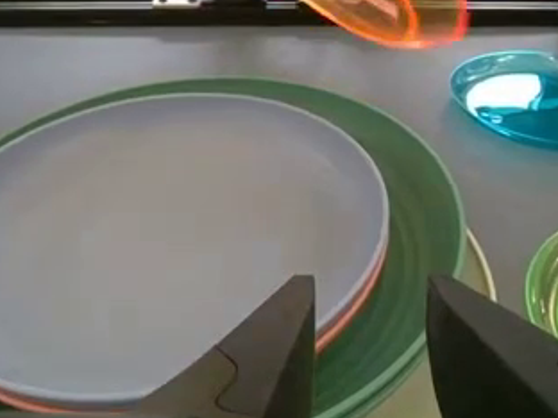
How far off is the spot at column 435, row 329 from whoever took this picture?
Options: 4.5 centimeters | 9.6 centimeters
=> 9.6 centimeters
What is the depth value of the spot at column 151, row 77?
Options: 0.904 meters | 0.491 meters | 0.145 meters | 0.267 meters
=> 0.491 meters
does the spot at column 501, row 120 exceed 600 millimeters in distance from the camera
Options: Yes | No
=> No
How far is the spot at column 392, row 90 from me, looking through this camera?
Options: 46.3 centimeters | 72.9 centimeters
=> 46.3 centimeters
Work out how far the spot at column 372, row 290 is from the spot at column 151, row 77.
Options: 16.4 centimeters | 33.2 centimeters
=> 33.2 centimeters
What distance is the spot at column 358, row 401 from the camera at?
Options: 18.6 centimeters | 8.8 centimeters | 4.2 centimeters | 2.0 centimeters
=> 18.6 centimeters
